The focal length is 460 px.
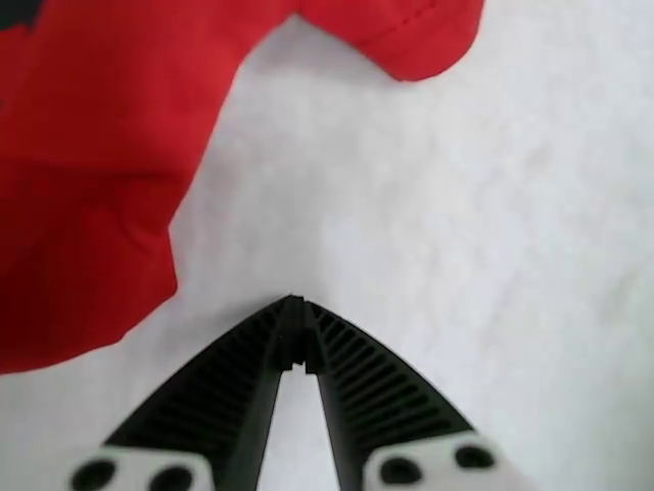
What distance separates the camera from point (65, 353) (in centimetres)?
11.1

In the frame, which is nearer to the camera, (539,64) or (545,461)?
(539,64)

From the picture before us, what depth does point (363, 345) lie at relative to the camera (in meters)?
0.108

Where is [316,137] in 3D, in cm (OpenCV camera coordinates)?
(-0.3, -2.7, 11.6)

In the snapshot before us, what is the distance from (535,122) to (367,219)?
49mm

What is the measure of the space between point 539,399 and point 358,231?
0.071 m

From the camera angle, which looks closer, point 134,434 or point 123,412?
point 134,434

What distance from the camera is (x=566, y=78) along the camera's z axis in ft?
0.376

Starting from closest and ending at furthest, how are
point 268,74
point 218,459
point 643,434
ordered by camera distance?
1. point 218,459
2. point 268,74
3. point 643,434

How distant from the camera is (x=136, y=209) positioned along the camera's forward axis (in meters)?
0.100

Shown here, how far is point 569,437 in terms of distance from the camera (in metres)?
0.134

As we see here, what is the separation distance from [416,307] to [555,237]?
41mm

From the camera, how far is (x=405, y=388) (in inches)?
3.69

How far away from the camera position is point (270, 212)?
119mm

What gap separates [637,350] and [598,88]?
2.84 inches

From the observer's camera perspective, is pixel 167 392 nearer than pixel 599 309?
Yes

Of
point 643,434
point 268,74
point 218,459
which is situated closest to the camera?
point 218,459

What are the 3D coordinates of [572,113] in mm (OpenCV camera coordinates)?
(61, -33, 116)

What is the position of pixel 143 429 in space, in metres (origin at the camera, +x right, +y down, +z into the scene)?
(-0.033, 0.033, 0.083)

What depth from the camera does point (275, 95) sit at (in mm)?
114

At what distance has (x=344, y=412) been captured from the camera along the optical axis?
8.8 cm
